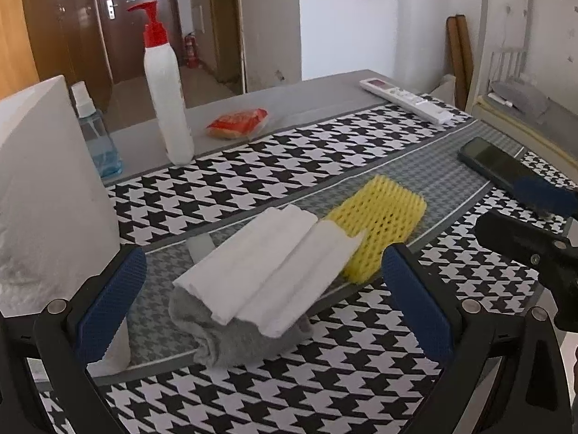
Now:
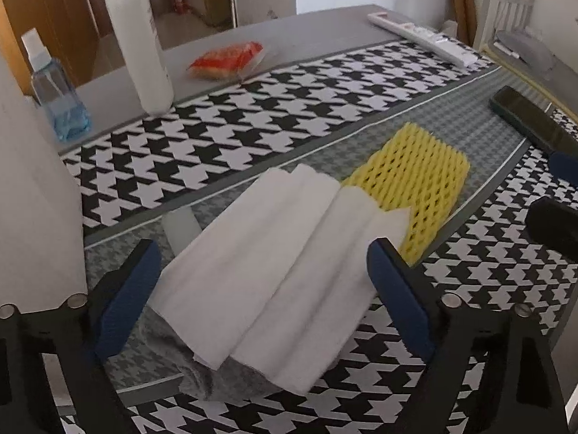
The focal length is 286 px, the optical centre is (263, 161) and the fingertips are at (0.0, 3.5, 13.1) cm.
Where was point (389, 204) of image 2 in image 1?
[355, 233]
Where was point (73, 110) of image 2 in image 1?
[108, 154]
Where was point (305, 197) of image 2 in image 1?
[290, 226]
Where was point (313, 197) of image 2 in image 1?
[297, 227]
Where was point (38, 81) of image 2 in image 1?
[82, 126]
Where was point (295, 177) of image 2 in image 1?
[284, 212]
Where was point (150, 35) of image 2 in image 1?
[180, 101]
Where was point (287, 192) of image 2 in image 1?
[279, 222]
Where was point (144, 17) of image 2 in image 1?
[175, 86]
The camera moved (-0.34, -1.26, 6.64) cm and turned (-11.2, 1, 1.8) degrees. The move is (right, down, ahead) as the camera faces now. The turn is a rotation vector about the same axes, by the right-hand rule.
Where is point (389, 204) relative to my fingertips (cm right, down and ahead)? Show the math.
Same point in image 1: (355, 233)
Lens distortion: small
Without the rotation = (355, 233) rotated by (11.2, -1, -1.8) degrees = (348, 173)
Disparity in x = 348 - 389 = -41 px
Pixels from centre = 348 - 263 = 85 px
Depth = (focal length * move right - pixels from centre * move ahead) / disparity = (286 * (-0.34) - 85 * 6.64) / (-41) = (-97.24 - 564.4) / (-41) = -661.64 / (-41) = 16.1 cm
Right of the camera ~ 7.7 cm
Down from the camera ~ 2.6 cm
From the fingertips = (right, down, depth) - fingertips = (7.7, 2.6, 16.1) - (0.0, 3.5, 13.1) = (7.7, -0.9, 3.0) cm
Would closing now pinch that exact spot? no
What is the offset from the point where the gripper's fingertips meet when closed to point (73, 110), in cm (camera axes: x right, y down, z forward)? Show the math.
Same point in image 1: (108, 154)
Lens distortion: too large to triangulate
Estimated depth ~ 23.9 cm
Right of the camera ~ -19.2 cm
Down from the camera ~ -5.2 cm
From the fingertips = (right, down, depth) - fingertips = (-19.2, -5.2, 23.9) - (0.0, 3.5, 13.1) = (-19.2, -8.7, 10.8) cm
Would closing now pinch that exact spot? no
